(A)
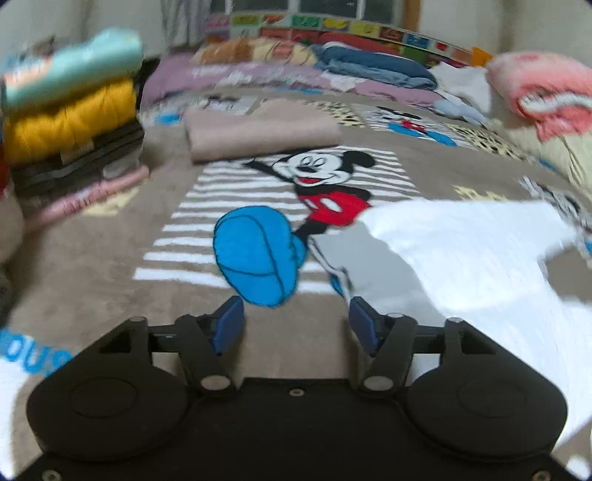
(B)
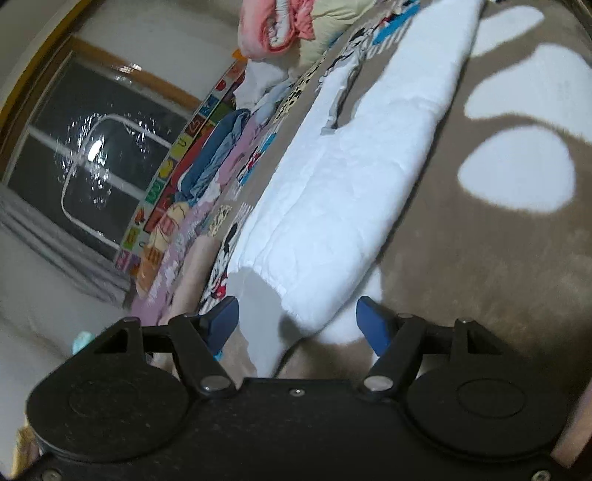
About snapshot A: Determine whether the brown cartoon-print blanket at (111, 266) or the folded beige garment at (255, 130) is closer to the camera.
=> The brown cartoon-print blanket
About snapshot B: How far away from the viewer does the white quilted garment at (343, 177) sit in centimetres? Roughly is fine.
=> Roughly 20 cm
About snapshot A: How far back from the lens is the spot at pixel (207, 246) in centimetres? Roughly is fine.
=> Roughly 23 cm
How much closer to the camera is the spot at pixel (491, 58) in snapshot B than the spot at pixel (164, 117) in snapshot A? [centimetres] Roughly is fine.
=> 50 cm
